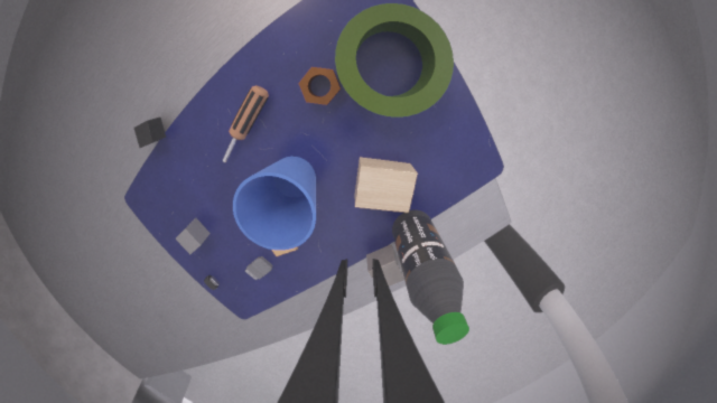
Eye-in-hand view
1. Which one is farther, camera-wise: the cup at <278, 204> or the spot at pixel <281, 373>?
The spot at pixel <281, 373>.
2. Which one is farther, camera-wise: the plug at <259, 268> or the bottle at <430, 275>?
The plug.
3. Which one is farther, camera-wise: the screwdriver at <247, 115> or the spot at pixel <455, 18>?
The spot at pixel <455, 18>.
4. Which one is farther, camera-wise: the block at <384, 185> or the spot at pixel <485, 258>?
The spot at pixel <485, 258>.
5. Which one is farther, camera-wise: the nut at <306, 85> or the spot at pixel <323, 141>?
The spot at pixel <323, 141>.
